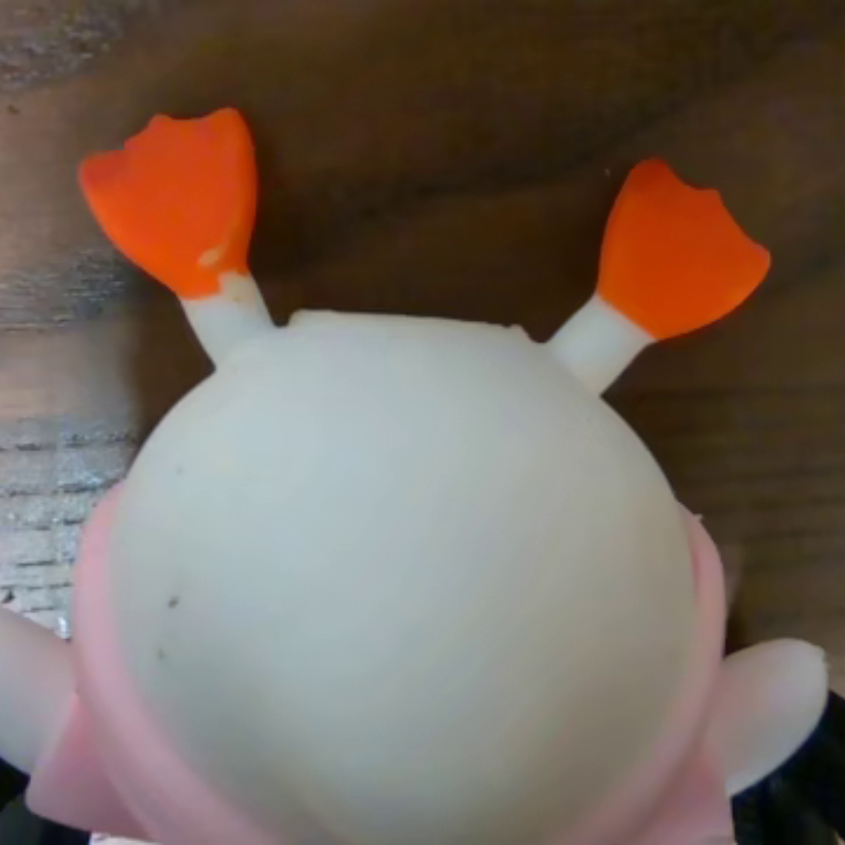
Q: How close are the fingertips to the toy at x=404, y=613, distance-wise?
(A) 0.046 m (B) 0.025 m
A: (A)
